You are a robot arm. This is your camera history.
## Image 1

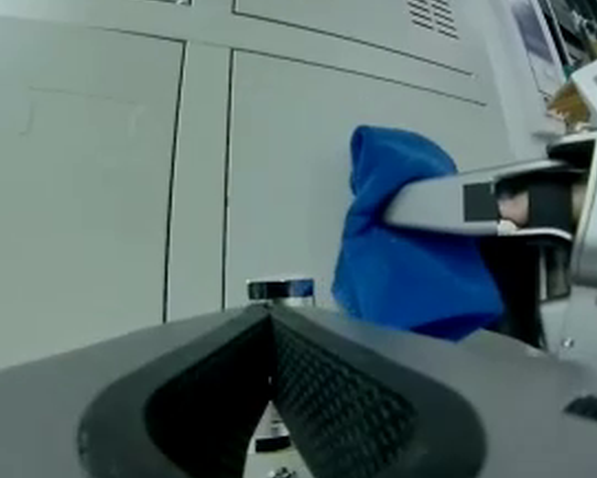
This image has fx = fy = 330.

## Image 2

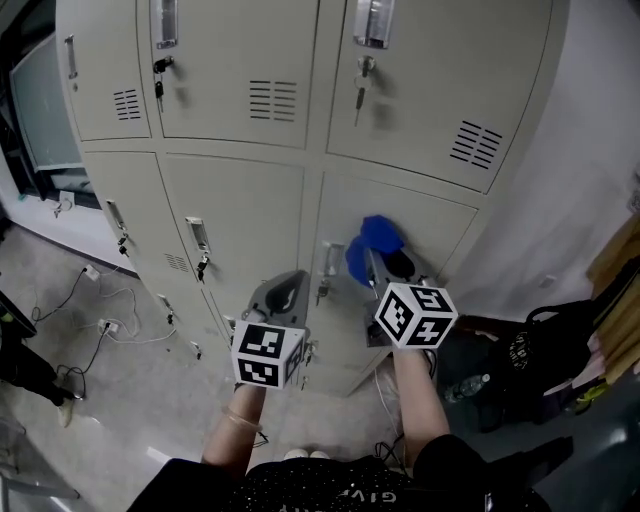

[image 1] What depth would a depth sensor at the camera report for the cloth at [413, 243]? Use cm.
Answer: I'd estimate 19.0 centimeters.
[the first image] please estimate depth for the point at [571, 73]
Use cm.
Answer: The camera is 85.7 centimeters from the point at [571, 73].
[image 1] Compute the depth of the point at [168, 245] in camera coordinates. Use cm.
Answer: Maybe 17.4 centimeters.
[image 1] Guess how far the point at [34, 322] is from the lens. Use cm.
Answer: Estimated at 14.3 centimeters.
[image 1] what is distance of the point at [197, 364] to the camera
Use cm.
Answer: Its depth is about 8.2 centimeters.
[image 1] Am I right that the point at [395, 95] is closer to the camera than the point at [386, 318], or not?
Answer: no
